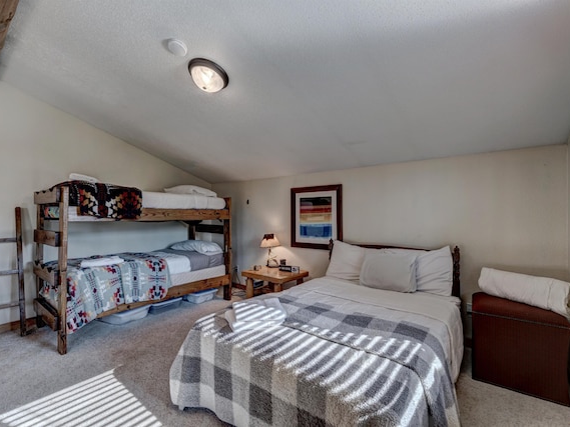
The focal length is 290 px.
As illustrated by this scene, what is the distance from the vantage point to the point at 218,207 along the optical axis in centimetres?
409

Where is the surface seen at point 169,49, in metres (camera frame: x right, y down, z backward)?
(-0.83, -1.19, -2.05)

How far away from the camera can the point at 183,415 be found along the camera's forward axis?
1.75m

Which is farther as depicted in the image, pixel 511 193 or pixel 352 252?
pixel 352 252

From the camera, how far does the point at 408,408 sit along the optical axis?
1.13 m

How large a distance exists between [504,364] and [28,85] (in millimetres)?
4965

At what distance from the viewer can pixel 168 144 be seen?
12.3ft

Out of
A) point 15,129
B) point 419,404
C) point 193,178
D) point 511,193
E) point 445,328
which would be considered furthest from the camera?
point 193,178

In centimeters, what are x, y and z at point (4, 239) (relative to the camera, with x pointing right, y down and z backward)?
(-282, 26, -281)

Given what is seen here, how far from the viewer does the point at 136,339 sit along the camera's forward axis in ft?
9.19

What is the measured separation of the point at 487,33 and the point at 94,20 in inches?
96.3

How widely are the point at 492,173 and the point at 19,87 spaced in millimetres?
4874

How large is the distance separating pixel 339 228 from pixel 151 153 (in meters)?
2.97

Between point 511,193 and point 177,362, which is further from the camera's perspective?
point 511,193

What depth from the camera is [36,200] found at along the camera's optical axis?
3.05 metres

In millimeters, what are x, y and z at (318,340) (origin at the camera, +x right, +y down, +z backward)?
(183, 713, -1608)

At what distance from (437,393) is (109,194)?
123 inches

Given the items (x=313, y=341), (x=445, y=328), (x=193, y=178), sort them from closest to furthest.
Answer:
1. (x=313, y=341)
2. (x=445, y=328)
3. (x=193, y=178)

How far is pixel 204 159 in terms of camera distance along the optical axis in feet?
13.2

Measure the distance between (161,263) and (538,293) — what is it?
3447 millimetres

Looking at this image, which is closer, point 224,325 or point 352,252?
point 224,325

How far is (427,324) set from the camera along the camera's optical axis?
187cm

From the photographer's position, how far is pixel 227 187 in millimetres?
4926
